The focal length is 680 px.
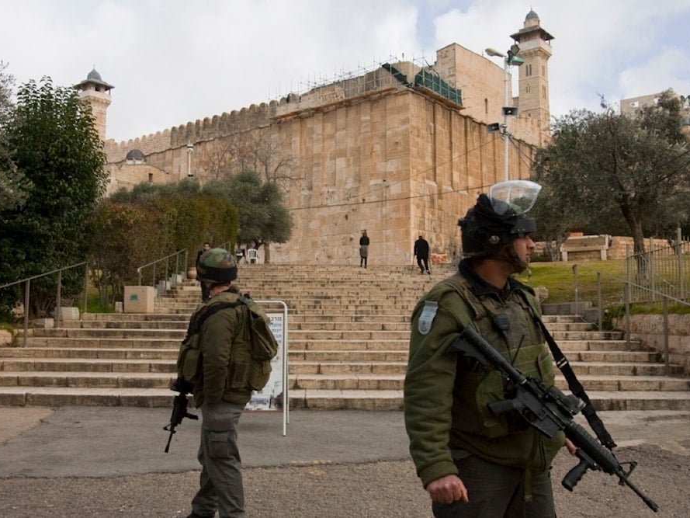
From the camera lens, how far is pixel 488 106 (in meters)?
44.2

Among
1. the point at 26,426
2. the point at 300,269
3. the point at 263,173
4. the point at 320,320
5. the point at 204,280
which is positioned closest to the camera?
the point at 204,280

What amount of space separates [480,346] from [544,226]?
78.4 feet

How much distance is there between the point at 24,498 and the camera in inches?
168

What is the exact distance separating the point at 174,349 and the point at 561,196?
10415 millimetres

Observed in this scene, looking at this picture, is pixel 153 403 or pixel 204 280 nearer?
pixel 204 280

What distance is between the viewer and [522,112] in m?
67.0

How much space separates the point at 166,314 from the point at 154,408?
4819 mm

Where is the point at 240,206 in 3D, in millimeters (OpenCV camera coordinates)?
(-4747, -2410, 30870)

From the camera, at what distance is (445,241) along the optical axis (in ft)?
113

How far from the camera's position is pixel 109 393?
812 centimetres

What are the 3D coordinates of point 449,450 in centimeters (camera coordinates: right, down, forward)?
(35, 63, 226)

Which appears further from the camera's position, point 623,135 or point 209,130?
point 209,130

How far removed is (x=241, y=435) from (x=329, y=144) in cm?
3047

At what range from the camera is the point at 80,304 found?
13.4m

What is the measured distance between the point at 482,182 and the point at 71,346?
98.1ft

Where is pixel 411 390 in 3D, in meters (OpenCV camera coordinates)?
(0.22, 0.44, 2.27)

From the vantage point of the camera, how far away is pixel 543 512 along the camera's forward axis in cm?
234

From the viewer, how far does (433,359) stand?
2.24m

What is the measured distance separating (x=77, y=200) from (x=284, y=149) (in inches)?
1007

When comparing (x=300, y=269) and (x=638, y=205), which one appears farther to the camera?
(x=300, y=269)

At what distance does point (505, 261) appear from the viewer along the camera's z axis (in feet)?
8.02

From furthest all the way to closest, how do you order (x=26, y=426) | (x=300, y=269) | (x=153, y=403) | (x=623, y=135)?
1. (x=300, y=269)
2. (x=623, y=135)
3. (x=153, y=403)
4. (x=26, y=426)
